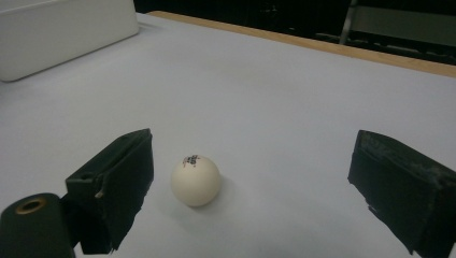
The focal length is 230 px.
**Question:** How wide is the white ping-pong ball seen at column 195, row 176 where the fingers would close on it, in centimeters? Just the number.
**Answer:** 3.8

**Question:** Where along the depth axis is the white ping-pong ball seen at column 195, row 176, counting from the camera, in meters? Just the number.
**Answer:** 0.172

